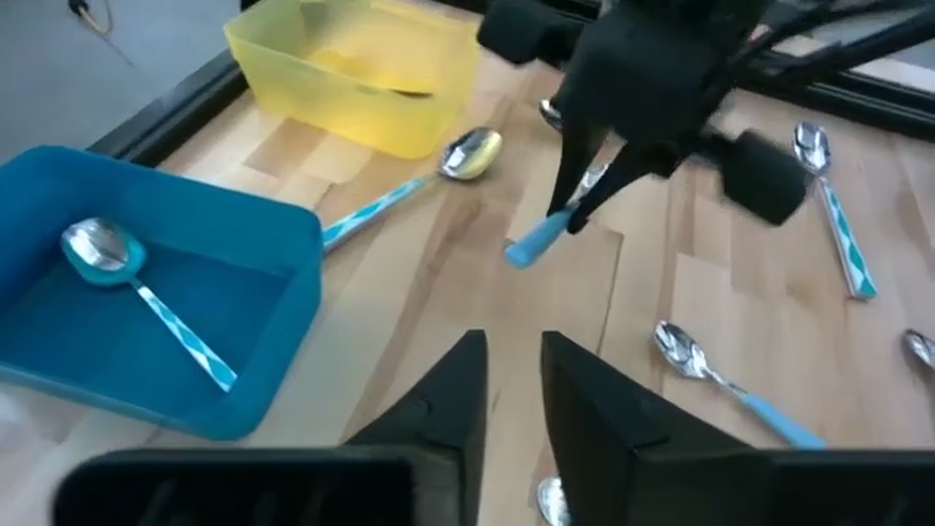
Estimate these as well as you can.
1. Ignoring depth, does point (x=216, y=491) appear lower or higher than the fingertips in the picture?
lower
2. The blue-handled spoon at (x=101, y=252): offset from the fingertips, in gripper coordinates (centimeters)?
left by 24.1, down by 3.5, forward by 18.0
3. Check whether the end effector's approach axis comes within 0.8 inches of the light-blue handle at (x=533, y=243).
no
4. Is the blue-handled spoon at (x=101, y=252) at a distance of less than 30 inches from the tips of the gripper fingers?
yes
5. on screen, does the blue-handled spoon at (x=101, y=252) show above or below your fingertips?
above
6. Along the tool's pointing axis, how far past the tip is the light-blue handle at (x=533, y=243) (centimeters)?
16.1
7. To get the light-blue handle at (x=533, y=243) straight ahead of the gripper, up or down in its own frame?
down
